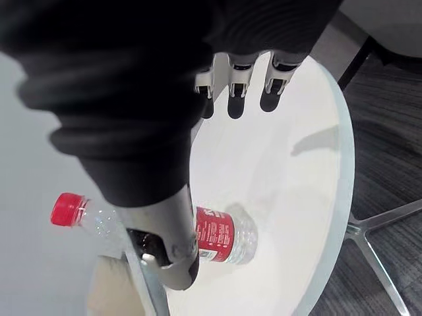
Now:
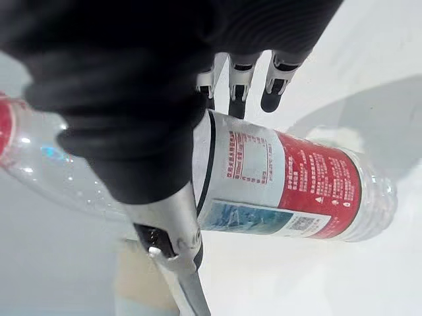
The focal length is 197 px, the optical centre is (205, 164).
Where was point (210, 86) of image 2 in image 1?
on the gripper
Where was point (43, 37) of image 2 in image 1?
on the gripper
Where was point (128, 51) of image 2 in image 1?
on the gripper
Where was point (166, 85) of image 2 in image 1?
on the gripper
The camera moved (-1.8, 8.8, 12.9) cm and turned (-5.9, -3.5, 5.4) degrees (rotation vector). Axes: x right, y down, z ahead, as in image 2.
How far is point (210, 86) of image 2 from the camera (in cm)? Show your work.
Same point in image 1: it moves with the camera, so can't triangulate
Depth by eye ≈ 15.0 cm
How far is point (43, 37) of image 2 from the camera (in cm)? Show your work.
Same point in image 1: it moves with the camera, so can't triangulate
Depth by eye ≈ 3.9 cm
